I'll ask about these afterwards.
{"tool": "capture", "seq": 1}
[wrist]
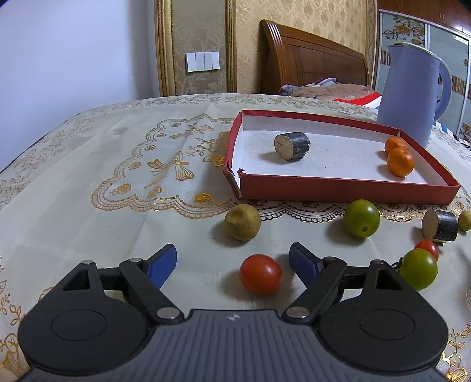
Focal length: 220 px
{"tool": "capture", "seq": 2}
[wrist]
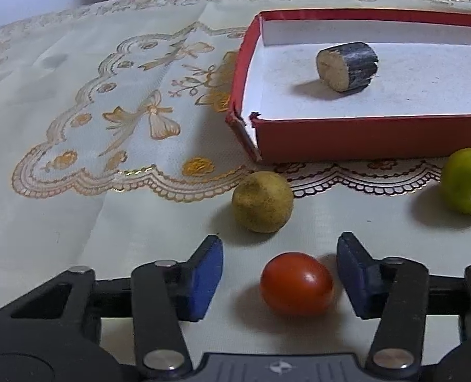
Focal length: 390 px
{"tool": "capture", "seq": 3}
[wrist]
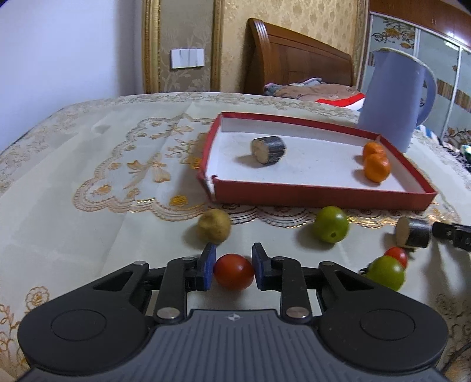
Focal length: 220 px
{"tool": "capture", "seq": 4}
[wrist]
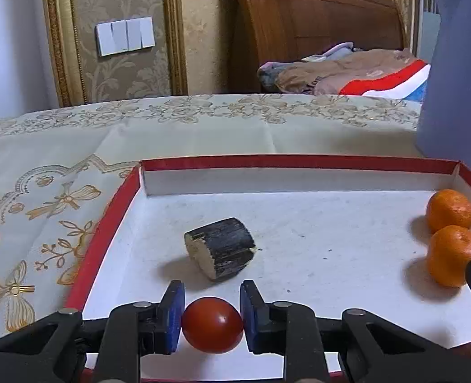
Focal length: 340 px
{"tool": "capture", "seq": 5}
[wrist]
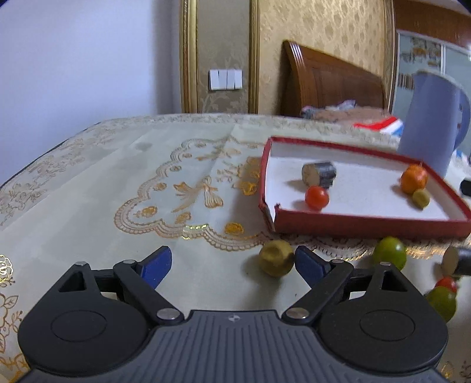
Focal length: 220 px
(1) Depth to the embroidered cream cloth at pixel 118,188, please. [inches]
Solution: 10.8
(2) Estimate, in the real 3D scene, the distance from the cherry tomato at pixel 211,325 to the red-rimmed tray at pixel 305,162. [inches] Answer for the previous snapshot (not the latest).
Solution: 7.8
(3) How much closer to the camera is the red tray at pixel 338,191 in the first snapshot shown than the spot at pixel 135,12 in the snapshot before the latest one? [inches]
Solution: 24.9
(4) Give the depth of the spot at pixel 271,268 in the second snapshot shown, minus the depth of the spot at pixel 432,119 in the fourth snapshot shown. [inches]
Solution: -8.7
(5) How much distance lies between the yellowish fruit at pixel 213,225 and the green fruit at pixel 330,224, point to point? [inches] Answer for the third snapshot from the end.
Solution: 4.0
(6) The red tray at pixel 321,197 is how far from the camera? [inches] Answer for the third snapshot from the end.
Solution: 8.4
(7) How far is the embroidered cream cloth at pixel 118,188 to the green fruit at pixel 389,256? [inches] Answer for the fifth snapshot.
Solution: 12.7
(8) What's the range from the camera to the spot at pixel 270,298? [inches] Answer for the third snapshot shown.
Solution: 5.8
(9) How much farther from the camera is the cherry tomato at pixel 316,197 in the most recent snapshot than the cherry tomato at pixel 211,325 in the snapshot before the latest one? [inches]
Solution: 3.9
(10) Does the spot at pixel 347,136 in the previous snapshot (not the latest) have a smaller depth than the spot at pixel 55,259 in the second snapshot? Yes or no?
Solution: no
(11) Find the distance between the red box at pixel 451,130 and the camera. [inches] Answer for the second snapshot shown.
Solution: 7.5
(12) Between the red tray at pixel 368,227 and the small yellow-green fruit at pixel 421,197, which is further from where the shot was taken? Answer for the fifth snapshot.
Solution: small yellow-green fruit
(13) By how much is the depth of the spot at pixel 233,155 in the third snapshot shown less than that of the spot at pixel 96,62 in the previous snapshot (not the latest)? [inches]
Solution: 19.7
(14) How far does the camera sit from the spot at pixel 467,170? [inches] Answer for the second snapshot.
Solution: 6.4
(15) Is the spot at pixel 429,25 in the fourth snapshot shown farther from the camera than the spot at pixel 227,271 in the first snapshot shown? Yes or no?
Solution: yes
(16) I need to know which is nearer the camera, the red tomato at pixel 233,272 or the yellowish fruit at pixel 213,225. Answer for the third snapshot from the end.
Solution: red tomato
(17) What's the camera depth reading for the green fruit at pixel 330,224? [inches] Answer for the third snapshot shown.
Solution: 7.0
